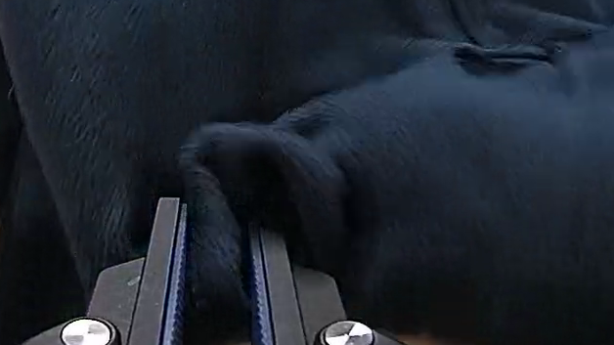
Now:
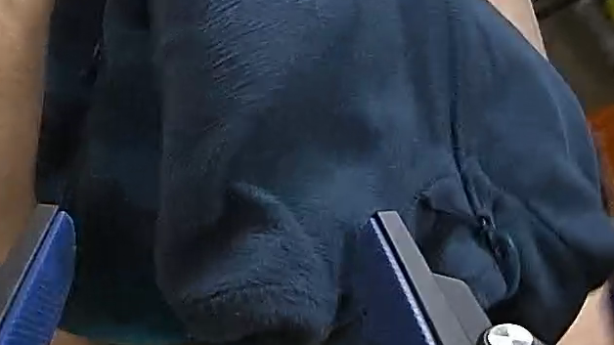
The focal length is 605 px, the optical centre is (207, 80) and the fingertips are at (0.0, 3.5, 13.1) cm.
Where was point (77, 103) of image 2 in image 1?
[7, 123]
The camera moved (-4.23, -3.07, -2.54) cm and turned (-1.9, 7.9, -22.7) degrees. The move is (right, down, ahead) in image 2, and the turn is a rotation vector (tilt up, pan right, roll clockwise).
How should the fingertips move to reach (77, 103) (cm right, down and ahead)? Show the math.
In image 1: (7, 123)
Lens distortion: small
Without the rotation = (7, 123) rotated by (1.9, -7.9, 22.7) degrees = (-86, 3)
Shift in x = -86 − 77 = -163 px
Pixels from centre = -86 − 207 = -293 px
Depth = (focal length × move right − pixels from centre × move ahead) / shift = (605 × (-4.23) − (-293) × (-2.54)) / (-163) = (-2559.15 − 744.22) / (-163) = -3303.37 / (-163) = 20.3 cm
Right of the camera = (x − centre x) × depth / focal length = (77 − 207) × 20.3 / 605 = -4.4 cm
Down from the camera = (y − centre y) × depth / focal length = (103 − 80) × 20.3 / 605 = 0.8 cm
Offset = (right, down, depth) − fingertips = (-4.4, 0.8, 20.3) − (0.0, 3.5, 13.1) = (-4.4, -2.7, 7.2) cm
Would closing now pinch that exact spot? no
